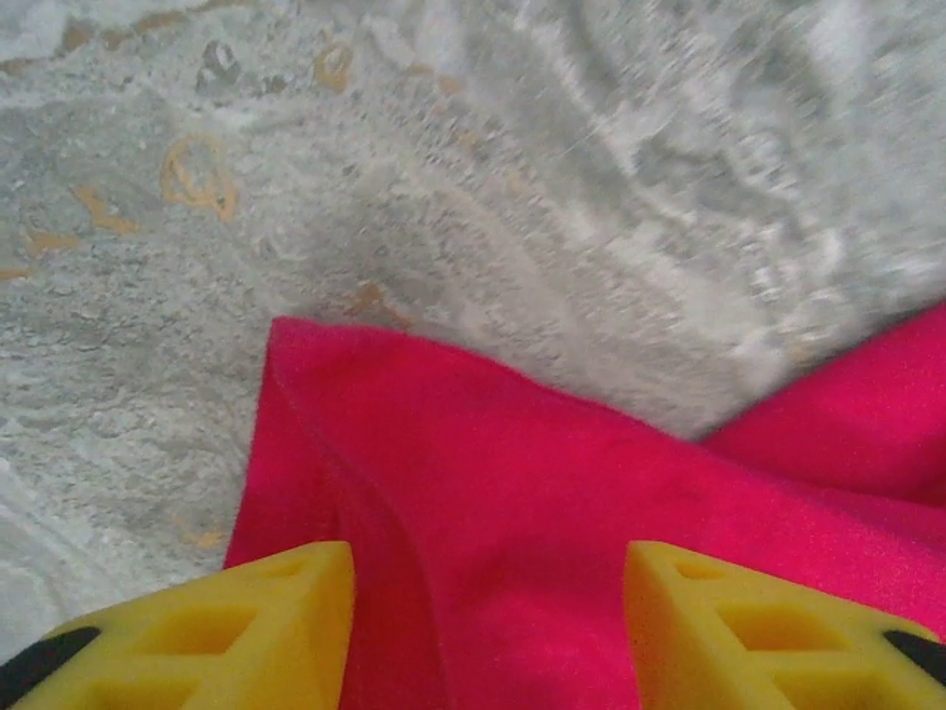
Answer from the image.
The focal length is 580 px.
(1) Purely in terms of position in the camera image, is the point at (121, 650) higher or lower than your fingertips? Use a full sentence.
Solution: The point at (121, 650) is lower in the camera image.
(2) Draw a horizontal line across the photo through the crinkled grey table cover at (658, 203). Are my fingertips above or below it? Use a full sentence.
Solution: The fingertips appear below the crinkled grey table cover at (658, 203) in the photo.
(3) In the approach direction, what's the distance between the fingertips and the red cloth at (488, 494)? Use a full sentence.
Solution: The forward distance from the fingertips along the gripper's pointing direction to the red cloth at (488, 494) is 1.2 in.
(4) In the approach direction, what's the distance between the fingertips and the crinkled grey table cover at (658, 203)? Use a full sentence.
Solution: The forward distance from the fingertips along the gripper's pointing direction to the crinkled grey table cover at (658, 203) is 2.4 in.
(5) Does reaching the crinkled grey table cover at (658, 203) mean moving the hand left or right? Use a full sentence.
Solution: For alignment with the crinkled grey table cover at (658, 203), the direction of travel is right.
